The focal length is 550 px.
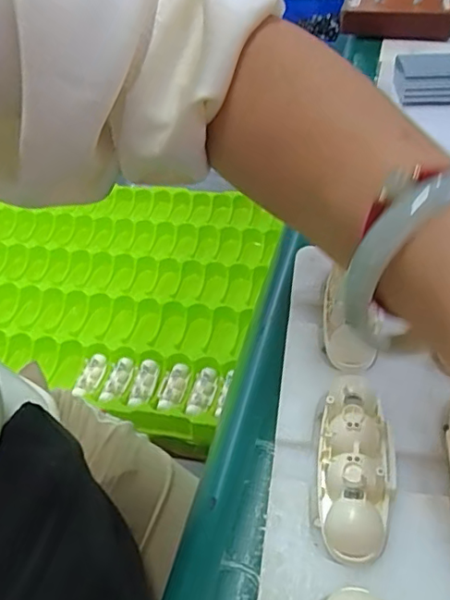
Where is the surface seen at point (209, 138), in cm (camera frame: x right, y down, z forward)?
(-0.7, -6.7, 22.5)

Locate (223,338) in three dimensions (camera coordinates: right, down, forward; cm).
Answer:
(-0.2, 4.5, 66.2)

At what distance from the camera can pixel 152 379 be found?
60.2 centimetres

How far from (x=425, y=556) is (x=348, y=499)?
1.18 inches

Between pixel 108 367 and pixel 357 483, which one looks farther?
pixel 108 367

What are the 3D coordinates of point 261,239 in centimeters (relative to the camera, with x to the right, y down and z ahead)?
(5.0, -8.4, 75.8)

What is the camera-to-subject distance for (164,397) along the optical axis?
0.581 metres

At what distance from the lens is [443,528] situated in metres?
0.181

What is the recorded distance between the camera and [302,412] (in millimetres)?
217

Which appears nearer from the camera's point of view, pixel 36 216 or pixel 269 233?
pixel 269 233

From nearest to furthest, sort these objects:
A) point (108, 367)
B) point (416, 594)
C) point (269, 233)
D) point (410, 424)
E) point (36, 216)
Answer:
1. point (416, 594)
2. point (410, 424)
3. point (108, 367)
4. point (269, 233)
5. point (36, 216)

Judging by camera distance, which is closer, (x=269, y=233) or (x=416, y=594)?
(x=416, y=594)

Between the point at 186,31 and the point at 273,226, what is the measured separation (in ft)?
1.777

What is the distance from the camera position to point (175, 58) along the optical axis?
214 millimetres

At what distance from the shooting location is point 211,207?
844 mm

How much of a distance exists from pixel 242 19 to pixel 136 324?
1.680 feet

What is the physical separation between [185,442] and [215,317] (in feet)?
0.515

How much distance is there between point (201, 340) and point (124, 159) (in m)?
0.445

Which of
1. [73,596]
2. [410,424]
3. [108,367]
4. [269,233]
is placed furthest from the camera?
[269,233]

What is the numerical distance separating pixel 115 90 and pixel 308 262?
125 mm

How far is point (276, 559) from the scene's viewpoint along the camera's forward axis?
17.9 cm

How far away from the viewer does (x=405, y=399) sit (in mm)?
213

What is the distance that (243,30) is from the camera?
0.670 ft
